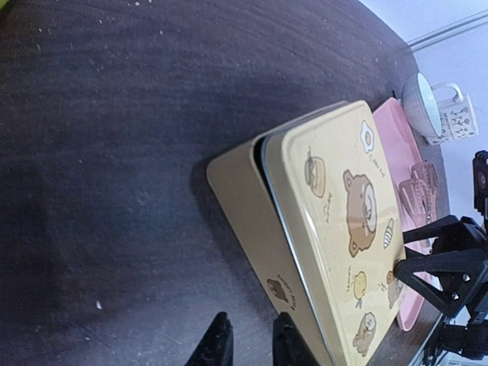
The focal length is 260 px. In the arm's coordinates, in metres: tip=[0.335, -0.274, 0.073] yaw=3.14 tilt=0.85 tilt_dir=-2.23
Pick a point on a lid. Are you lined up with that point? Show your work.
Lid: at (325, 167)
Going straight down, the gripper lands at: (192, 296)
Offset right in the picture ≈ 0.045 m
Offset up in the picture ≈ 0.072 m
Picture right, in the arm's axes = (cos(yaw), sin(yaw)) = (cos(3.14), sin(3.14)) = (-1.000, 0.002)
Picture up, in the arm's axes = (-sin(yaw), cos(yaw)) = (-0.002, -1.000)
Move = offset right × picture right + offset up × picture up = 0.045 × (-1.000, 0.002) + 0.072 × (-0.002, -1.000) = (-0.045, -0.072) m
Goal = tip + move = (0.335, -0.274) + (-0.045, -0.072) = (0.290, -0.346) m
Distance to move = √((-0.045)² + (-0.072)²) = 0.085 m
Lined up (within 0.02 m)? 0.085 ≥ 0.02, so no
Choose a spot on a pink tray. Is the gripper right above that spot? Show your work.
Pink tray: at (397, 139)
Going straight down, the gripper lands at: (192, 296)
Offset right in the picture ≈ 0.306 m
Offset up in the picture ≈ 0.182 m
Picture right, in the arm's axes = (cos(yaw), sin(yaw)) = (cos(3.14), sin(3.14)) = (-1.000, 0.002)
Picture up, in the arm's axes = (-sin(yaw), cos(yaw)) = (-0.002, -1.000)
Move = offset right × picture right + offset up × picture up = 0.306 × (-1.000, 0.002) + 0.182 × (-0.002, -1.000) = (-0.306, -0.181) m
Goal = tip + move = (0.335, -0.274) + (-0.306, -0.181) = (0.029, -0.455) m
Distance to move = √((-0.306)² + (-0.181)²) = 0.356 m
Lined up (within 0.02 m)? 0.356 ≥ 0.02, so no
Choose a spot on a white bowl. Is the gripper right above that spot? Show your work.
White bowl: at (419, 103)
Going straight down, the gripper lands at: (192, 296)
Offset right in the picture ≈ 0.301 m
Offset up in the picture ≈ 0.224 m
Picture right, in the arm's axes = (cos(yaw), sin(yaw)) = (cos(3.14), sin(3.14)) = (-1.000, 0.002)
Picture up, in the arm's axes = (-sin(yaw), cos(yaw)) = (-0.002, -1.000)
Move = offset right × picture right + offset up × picture up = 0.301 × (-1.000, 0.002) + 0.224 × (-0.002, -1.000) = (-0.301, -0.223) m
Goal = tip + move = (0.335, -0.274) + (-0.301, -0.223) = (0.034, -0.497) m
Distance to move = √((-0.301)² + (-0.223)²) = 0.375 m
Lined up (within 0.02 m)? 0.375 ≥ 0.02, so no
